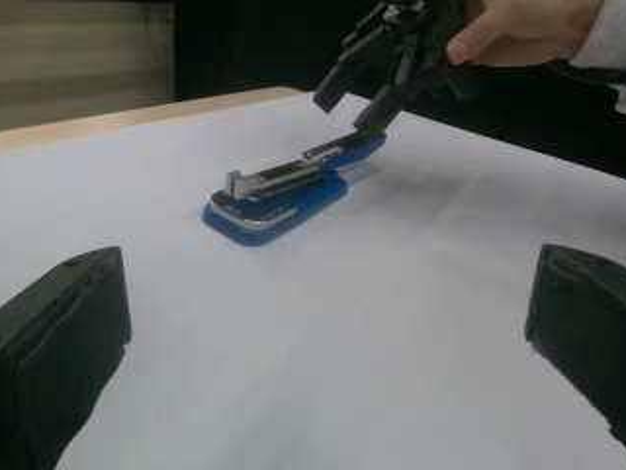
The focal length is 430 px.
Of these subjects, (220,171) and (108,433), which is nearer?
(108,433)

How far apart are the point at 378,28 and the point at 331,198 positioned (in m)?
0.155

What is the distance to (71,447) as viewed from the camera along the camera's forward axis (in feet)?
0.520

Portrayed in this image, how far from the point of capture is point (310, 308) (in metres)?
0.250

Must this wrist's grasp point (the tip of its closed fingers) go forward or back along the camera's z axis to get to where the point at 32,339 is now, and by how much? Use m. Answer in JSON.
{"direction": "back", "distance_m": 0.055}

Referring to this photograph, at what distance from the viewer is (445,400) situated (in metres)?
0.212

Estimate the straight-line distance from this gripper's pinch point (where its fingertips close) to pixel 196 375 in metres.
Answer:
0.117

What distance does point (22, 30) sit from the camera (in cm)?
127.2

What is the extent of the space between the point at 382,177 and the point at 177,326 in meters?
0.275

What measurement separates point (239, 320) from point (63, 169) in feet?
0.709

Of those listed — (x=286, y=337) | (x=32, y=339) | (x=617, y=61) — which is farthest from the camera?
(x=617, y=61)

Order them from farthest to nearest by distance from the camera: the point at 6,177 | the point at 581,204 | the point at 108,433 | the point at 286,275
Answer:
the point at 581,204 > the point at 6,177 > the point at 286,275 > the point at 108,433

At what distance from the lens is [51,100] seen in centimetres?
142.2

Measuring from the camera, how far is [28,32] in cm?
128.6

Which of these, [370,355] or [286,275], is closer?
[370,355]

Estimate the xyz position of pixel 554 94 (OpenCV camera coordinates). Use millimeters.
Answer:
(421, -245, 770)

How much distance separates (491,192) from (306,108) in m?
0.267

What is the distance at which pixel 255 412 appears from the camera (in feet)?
0.613

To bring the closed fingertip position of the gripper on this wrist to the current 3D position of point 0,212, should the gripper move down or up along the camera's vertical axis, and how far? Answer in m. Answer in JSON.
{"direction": "up", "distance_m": 0.023}

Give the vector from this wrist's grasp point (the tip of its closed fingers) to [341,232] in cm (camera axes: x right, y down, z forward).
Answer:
(1.9, -1.0, 21.4)

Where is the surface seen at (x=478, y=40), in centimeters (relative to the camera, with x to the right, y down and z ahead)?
(12.0, -14.2, 31.7)

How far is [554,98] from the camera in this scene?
2.532 ft

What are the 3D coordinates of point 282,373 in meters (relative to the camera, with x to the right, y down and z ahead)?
(-0.015, 0.068, 0.207)

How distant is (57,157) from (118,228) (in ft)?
0.407

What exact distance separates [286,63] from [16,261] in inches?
45.11

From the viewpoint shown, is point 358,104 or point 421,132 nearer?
point 421,132

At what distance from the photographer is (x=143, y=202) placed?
1.024 feet
